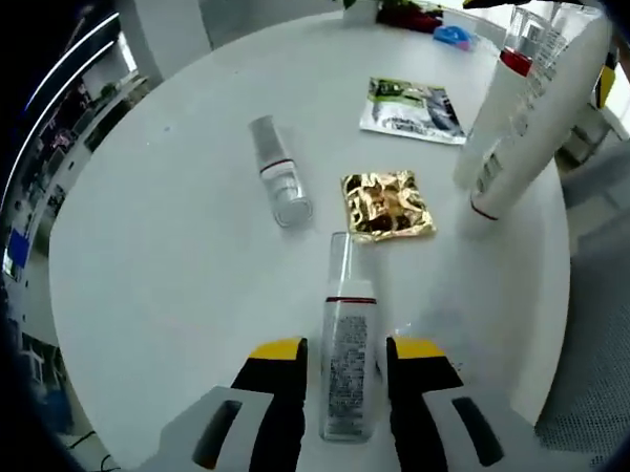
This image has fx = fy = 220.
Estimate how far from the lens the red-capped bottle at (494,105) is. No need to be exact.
Close to 9 centimetres.
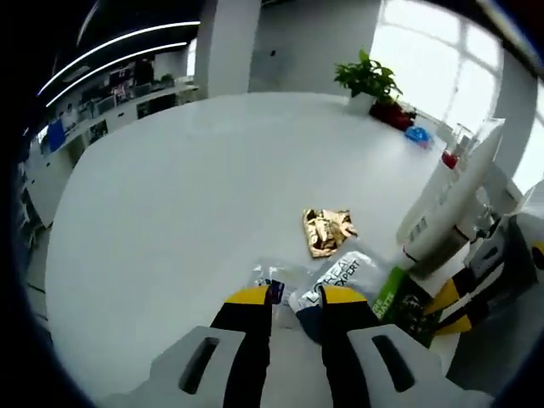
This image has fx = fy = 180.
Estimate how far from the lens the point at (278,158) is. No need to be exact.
Close to 32 centimetres.
